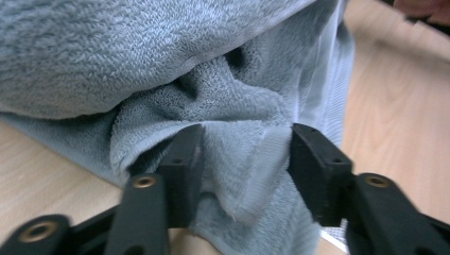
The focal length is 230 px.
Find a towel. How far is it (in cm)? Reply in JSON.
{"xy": [124, 71], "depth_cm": 8.1}
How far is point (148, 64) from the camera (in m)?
0.083
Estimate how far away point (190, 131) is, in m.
0.092
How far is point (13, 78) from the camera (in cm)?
7.5
